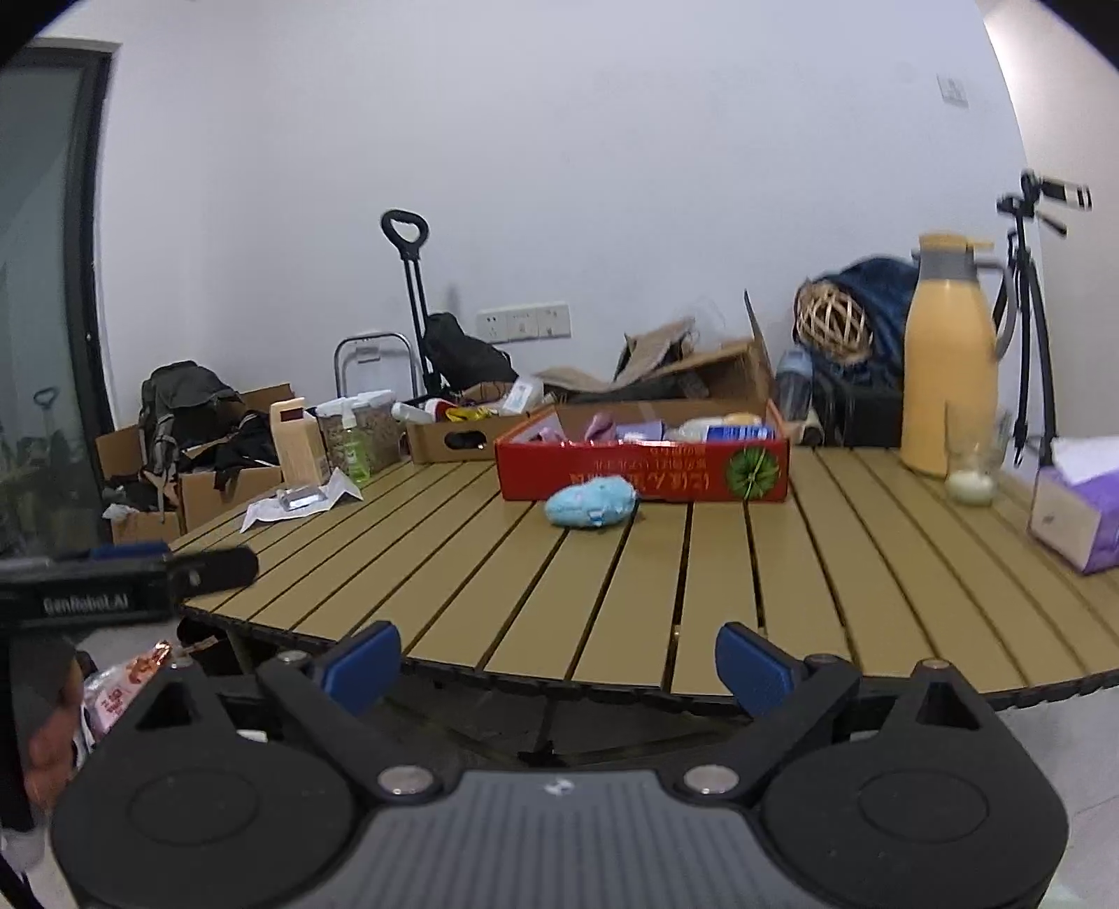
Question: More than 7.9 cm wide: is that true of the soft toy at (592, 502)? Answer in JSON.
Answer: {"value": false}

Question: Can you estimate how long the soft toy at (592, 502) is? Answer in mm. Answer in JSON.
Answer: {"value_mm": 92}

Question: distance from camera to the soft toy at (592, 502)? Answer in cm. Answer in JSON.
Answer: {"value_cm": 49.0}

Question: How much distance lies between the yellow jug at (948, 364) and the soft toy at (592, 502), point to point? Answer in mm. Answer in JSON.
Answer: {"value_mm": 461}

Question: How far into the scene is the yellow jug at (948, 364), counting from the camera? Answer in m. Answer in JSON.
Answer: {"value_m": 0.475}

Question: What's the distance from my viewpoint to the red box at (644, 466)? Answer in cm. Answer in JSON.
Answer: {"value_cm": 54.1}

